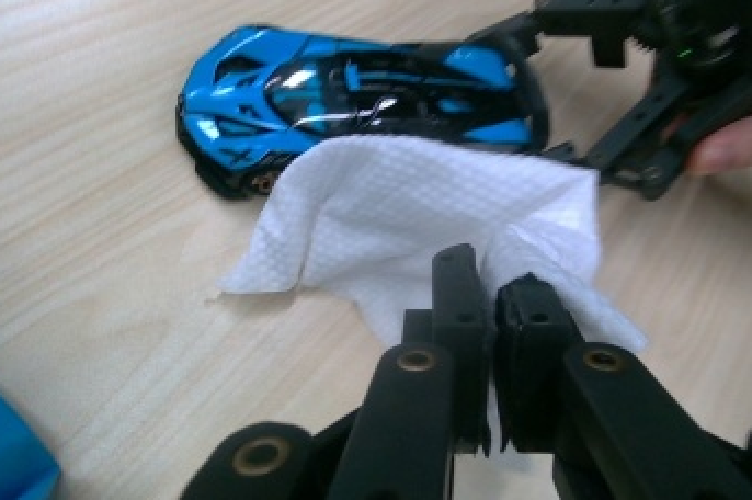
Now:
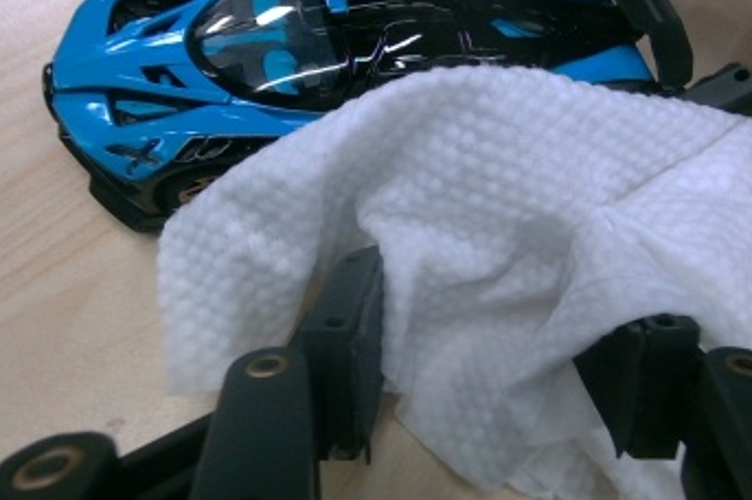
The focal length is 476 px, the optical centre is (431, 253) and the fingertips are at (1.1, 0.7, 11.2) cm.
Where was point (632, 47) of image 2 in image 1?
[522, 121]
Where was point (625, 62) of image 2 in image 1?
[516, 130]
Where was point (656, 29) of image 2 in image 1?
[535, 113]
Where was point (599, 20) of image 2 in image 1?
[504, 102]
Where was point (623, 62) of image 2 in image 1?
[515, 129]
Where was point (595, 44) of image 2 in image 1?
[500, 117]
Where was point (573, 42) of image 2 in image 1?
[487, 115]
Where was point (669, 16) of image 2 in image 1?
[543, 106]
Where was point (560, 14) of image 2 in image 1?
[481, 98]
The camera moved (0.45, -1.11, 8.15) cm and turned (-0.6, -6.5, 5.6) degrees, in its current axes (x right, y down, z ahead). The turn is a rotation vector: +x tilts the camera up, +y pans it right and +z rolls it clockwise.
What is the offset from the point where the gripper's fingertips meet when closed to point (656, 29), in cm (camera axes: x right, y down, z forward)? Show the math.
Same point in image 1: (535, 113)
Lens distortion: small
Corrected for the turn = (535, 113) rotated by (0.6, 6.5, -5.6) degrees = (579, 91)
Disparity in x = 579 - 656 = -77 px
Pixels from centre = 579 - 431 = 148 px
Depth = (focal length * move right - pixels from centre * move ahead) / disparity = (476 * 0.45 - 148 * 8.15) / (-77) = (214.2 - 1206.2) / (-77) = -992 / (-77) = 12.9 cm
Right of the camera = (x - centre x) * depth / focal length = (656 - 431) * 12.9 / 476 = 6.1 cm
Down from the camera = (y - centre y) * depth / focal length = (29 - 253) * 12.9 / 476 = -6.1 cm
Offset = (right, down, depth) - fingertips = (6.1, -6.1, 12.9) - (1.1, 0.7, 11.2) = (5.0, -6.8, 1.7) cm
Between the fingers? no
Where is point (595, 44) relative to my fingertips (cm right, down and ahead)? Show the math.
Same point in image 1: (500, 117)
Lens distortion: small
Corrected for the turn = (500, 117) rotated by (0.6, 6.5, -5.6) degrees = (542, 100)
Disparity in y = 100 - 44 = 56 px
Pixels from centre = 100 - 253 = -153 px
Depth = (focal length * move down - pixels from centre * move ahead) / disparity = (476 * (-1.11) - (-153) * 8.15) / 56 = (-528.36 - (-1246.95)) / 56 = 718.59 / 56 = 12.8 cm
Right of the camera = (x - centre x) * depth / focal length = (595 - 431) * 12.8 / 476 = 4.4 cm
Down from the camera = (y - centre y) * depth / focal length = (44 - 253) * 12.8 / 476 = -5.6 cm
Offset = (right, down, depth) - fingertips = (4.4, -5.6, 12.8) - (1.1, 0.7, 11.2) = (3.3, -6.3, 1.6) cm
Between the fingers? no
